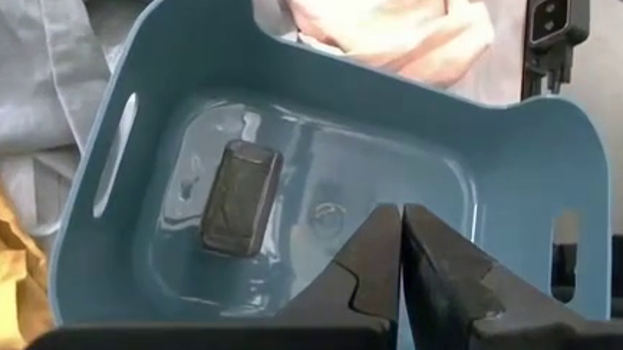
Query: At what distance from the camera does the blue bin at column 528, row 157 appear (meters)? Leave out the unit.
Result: 0.31
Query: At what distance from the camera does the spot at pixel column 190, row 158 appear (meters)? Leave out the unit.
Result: 0.32
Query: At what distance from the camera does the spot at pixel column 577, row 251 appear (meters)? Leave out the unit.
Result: 0.27
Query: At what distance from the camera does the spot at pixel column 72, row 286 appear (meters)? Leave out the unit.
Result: 0.20
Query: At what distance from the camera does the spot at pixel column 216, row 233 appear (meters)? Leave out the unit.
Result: 0.25
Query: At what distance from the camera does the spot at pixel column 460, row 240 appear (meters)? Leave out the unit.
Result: 0.08
